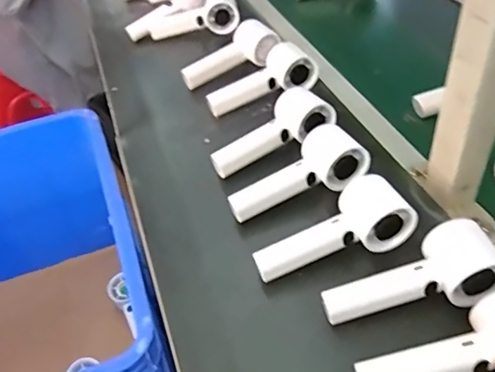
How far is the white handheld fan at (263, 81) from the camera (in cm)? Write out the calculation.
Endpoints: (205, 97), (316, 63)
True size ≈ 16.2 cm
Size in pixels = √((316 − 205)² + (97 − 63)²) = 116 px
Focal length ≈ 490 px
Distance = focal length × true size ÷ size in pixels = 490 × 16.2 ÷ 116 = 68.4 cm
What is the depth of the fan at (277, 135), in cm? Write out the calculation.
Endpoints: (214, 167), (329, 104)
True size ≈ 15.9 cm
Size in pixels = √((329 − 214)² + (167 − 104)²) = 131 px
Distance = focal length × true size ÷ size in pixels = 490 × 15.9 ÷ 131 = 59.5 cm
